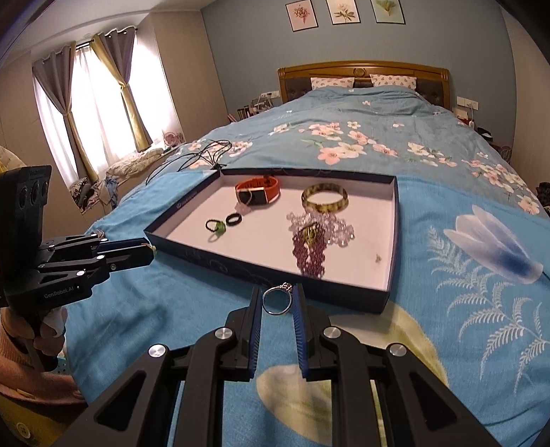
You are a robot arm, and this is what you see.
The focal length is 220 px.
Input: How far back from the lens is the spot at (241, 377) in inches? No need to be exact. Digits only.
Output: 2
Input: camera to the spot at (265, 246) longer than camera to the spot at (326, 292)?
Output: yep
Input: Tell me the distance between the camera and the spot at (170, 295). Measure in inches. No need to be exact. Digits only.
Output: 8
